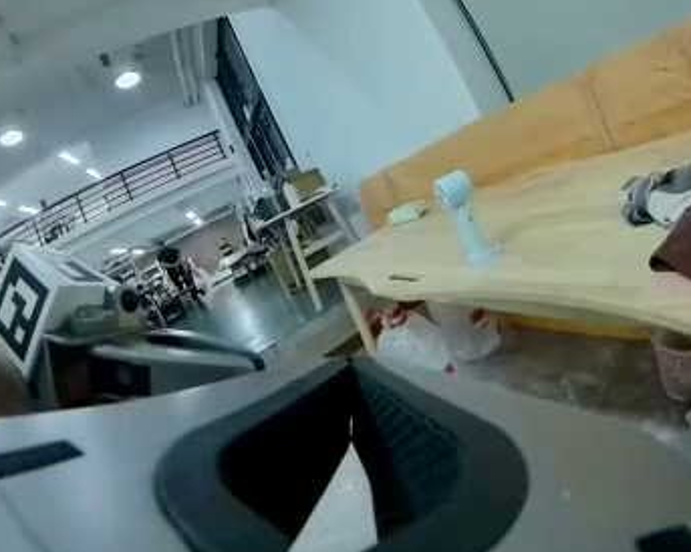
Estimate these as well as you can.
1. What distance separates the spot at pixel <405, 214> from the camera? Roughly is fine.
approximately 127 cm
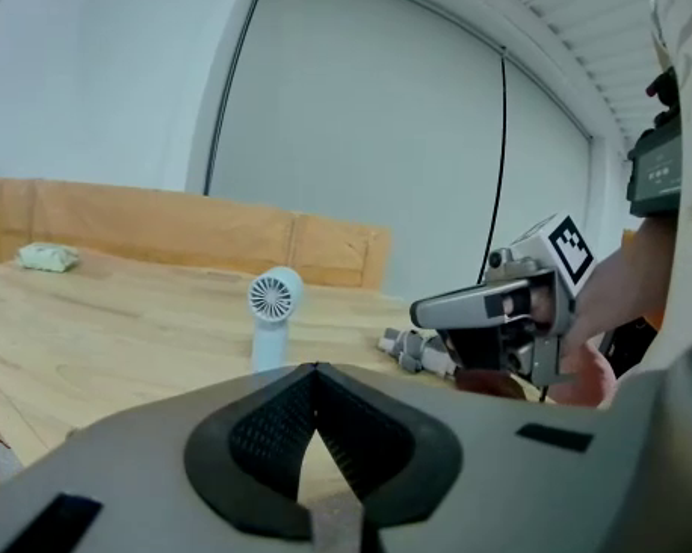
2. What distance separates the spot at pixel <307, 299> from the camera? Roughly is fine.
approximately 70 cm
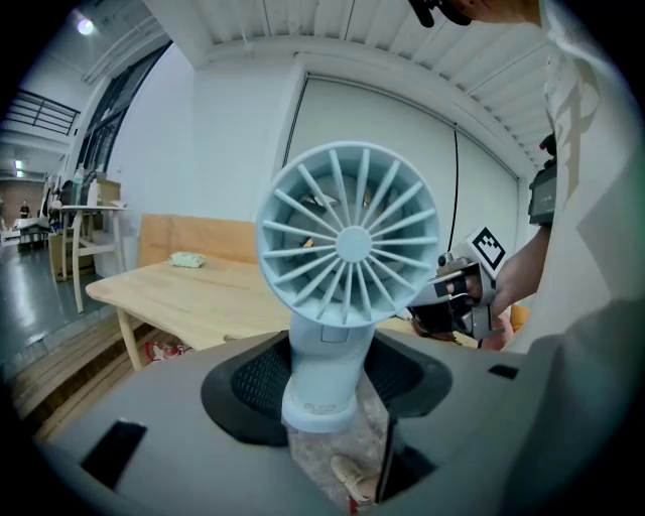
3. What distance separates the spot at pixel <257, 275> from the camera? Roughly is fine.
approximately 75 cm
